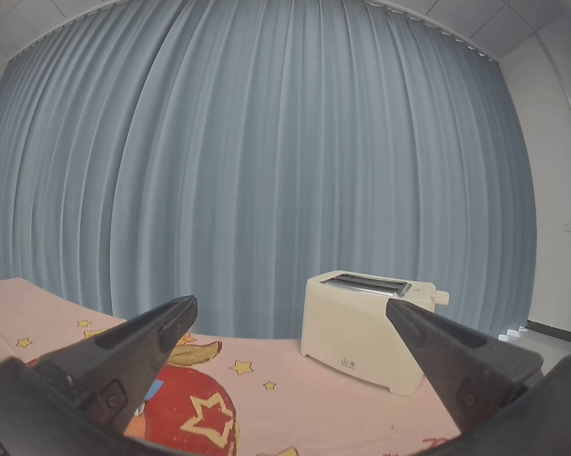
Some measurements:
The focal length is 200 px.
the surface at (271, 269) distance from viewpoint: 0.915 metres.
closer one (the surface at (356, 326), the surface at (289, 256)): The surface at (356, 326).
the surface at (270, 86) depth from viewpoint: 0.893 metres.
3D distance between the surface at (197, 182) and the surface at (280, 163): 0.394 metres.
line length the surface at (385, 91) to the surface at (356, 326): 1.212 metres.
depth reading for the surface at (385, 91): 0.918 metres.
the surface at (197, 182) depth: 0.872 metres.
